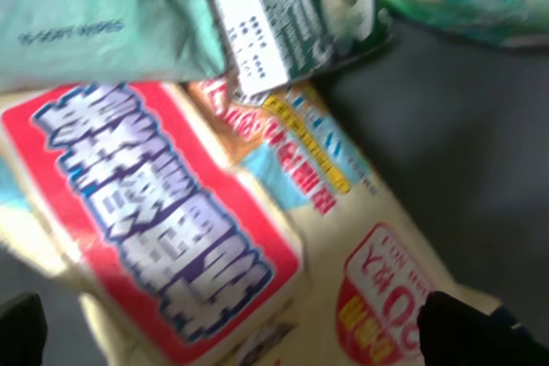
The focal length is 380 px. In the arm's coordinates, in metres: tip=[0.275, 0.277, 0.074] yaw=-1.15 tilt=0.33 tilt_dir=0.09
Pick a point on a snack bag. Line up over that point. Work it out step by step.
Snack bag: at (507, 6)
Going straight down, the gripper lands at: (223, 312)
Offset right in the picture ~ 0.085 m
Offset up in the picture ~ 0.082 m
Picture right, in the arm's axes = (cos(yaw), sin(yaw)) = (cos(-1.15), sin(-1.15)) = (0.408, -0.913)
Picture up, in the arm's axes = (-sin(yaw), cos(yaw)) = (0.913, 0.408)
Move = offset right * picture right + offset up * picture up = 0.085 * (0.408, -0.913) + 0.082 * (0.913, 0.408) = (0.110, -0.044) m
New position = tip + move = (0.275, 0.277) + (0.110, -0.044) = (0.385, 0.233) m
Length of the move = sqrt(0.110**2 + (-0.044)**2) = 0.118 m
Lined up before the move (within 0.02 m)? 0.118 >= 0.02, so no
